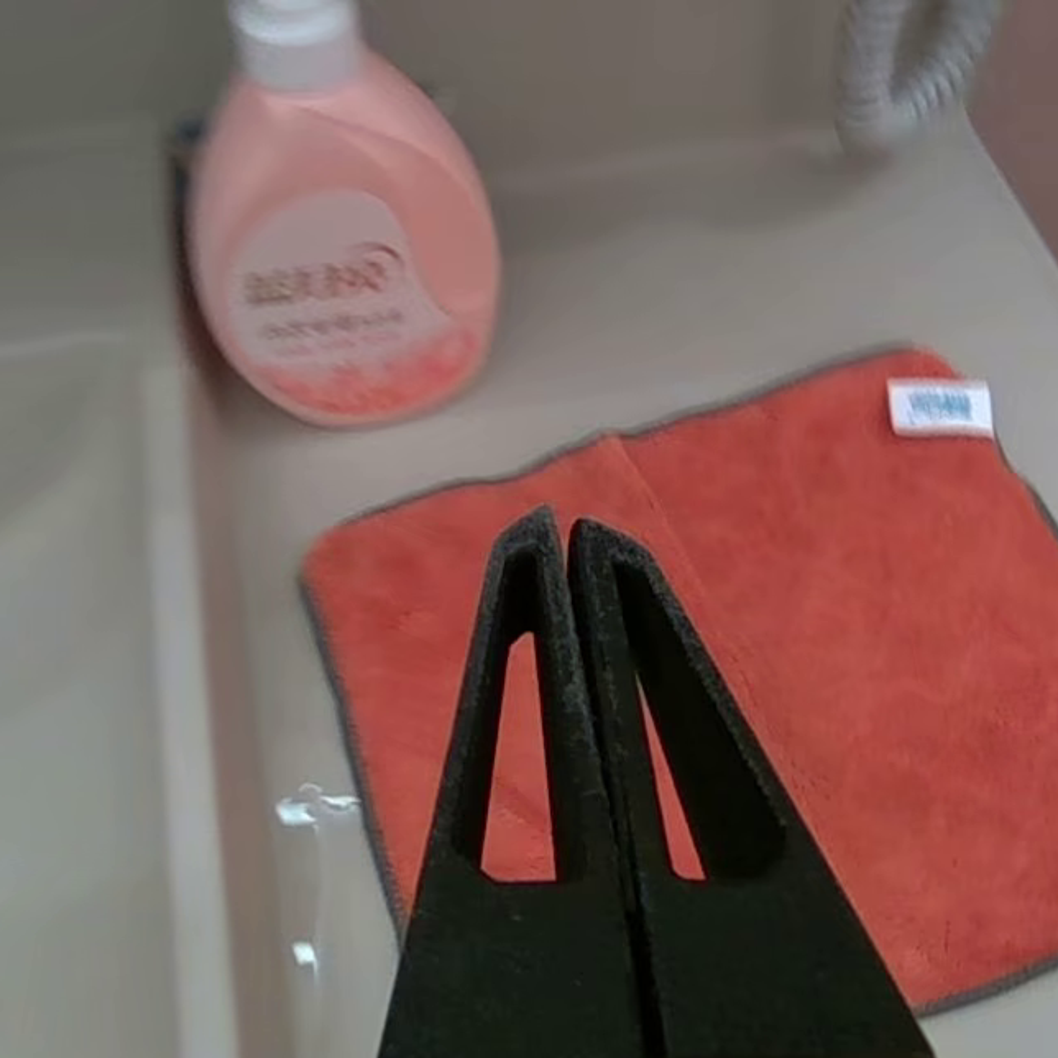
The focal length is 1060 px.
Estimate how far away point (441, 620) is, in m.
0.370
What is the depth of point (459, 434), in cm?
41.3
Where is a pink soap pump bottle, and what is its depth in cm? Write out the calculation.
Location: (340, 235)
Endpoints: (189, 213), (490, 213)
Apparent size = 490 − 189 = 301 px
Actual size ≈ 9.3 cm
Depth = focal length × actual size / apparent size = 1060 × 9.3 / 301 = 32.8 cm
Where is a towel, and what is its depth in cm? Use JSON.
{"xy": [1027, 794], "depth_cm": 34.7}
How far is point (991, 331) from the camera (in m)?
0.435
